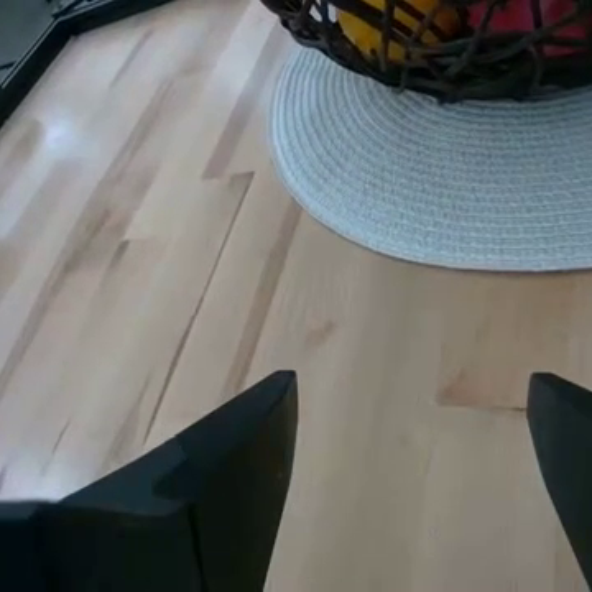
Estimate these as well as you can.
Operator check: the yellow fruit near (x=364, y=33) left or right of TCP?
left
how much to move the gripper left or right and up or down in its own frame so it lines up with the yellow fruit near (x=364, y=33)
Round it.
left: 1 cm and up: 9 cm
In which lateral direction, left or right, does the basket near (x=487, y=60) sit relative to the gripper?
right
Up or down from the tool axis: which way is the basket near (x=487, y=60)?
up
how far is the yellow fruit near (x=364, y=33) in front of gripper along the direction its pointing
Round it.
18 cm
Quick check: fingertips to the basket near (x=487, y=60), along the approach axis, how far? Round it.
15 cm
